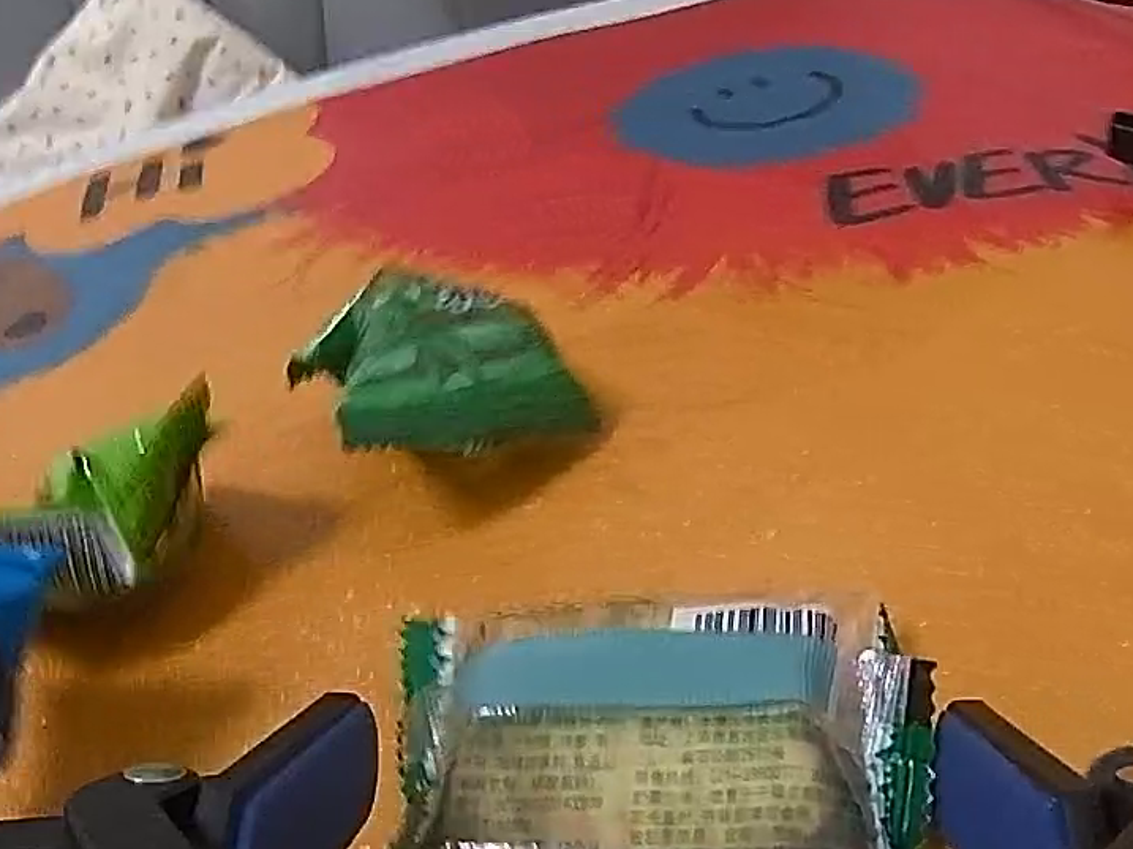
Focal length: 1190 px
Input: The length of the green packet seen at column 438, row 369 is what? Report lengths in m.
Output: 0.055
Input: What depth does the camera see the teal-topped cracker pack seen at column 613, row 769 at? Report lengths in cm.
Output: 13.1
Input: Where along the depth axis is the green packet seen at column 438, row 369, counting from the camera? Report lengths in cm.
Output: 21.7
